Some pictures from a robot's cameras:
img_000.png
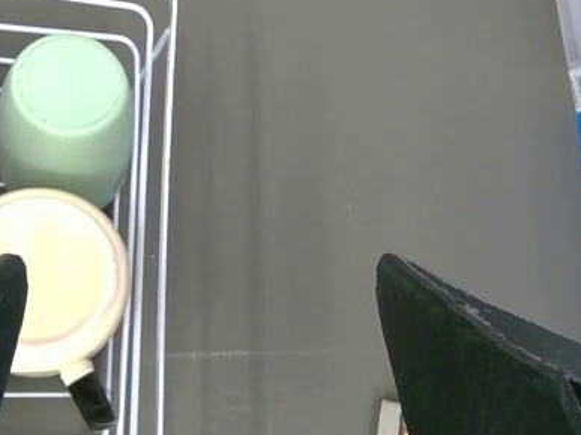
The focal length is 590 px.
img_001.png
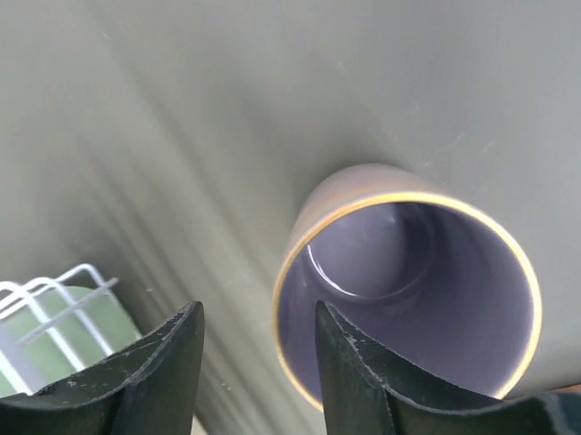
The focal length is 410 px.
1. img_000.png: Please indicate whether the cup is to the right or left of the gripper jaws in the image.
left
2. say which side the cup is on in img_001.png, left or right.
right
